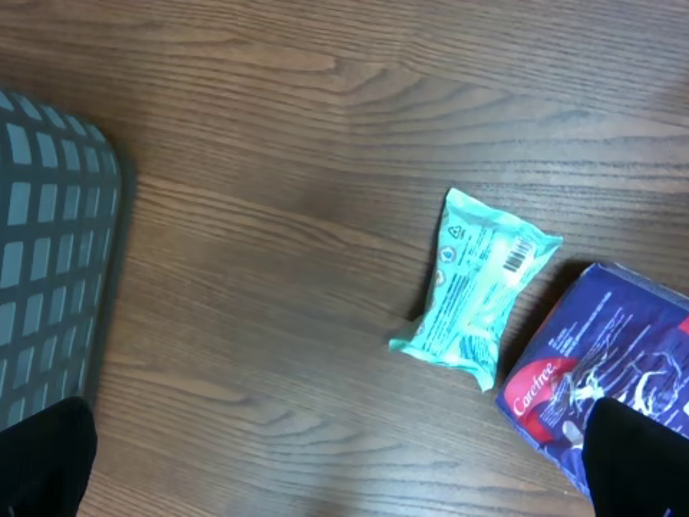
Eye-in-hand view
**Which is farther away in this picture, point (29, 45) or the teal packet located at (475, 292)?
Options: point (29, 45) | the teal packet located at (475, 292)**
point (29, 45)

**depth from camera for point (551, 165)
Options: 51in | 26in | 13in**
13in

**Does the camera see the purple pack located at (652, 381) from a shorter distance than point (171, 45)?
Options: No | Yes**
Yes

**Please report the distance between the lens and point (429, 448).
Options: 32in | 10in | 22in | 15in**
15in

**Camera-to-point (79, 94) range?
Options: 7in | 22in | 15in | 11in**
15in

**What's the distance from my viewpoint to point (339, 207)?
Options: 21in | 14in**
14in

